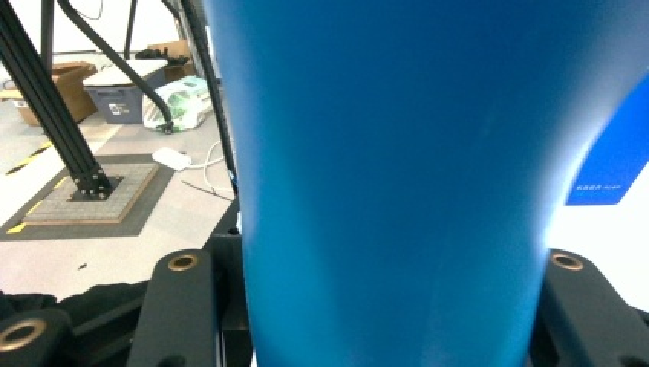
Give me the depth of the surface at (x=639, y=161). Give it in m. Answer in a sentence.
The surface at (x=639, y=161) sits 0.34 m from the camera.

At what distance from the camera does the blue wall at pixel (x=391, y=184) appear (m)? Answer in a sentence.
The range from the camera to the blue wall at pixel (x=391, y=184) is 0.04 m.

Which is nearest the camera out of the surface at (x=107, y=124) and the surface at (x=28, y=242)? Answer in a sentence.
Looking at the surface at (x=107, y=124) and the surface at (x=28, y=242), what sits nearer the lens is the surface at (x=28, y=242).

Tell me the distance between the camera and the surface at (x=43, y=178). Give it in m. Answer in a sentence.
In this image, the depth of the surface at (x=43, y=178) is roughly 1.74 m.

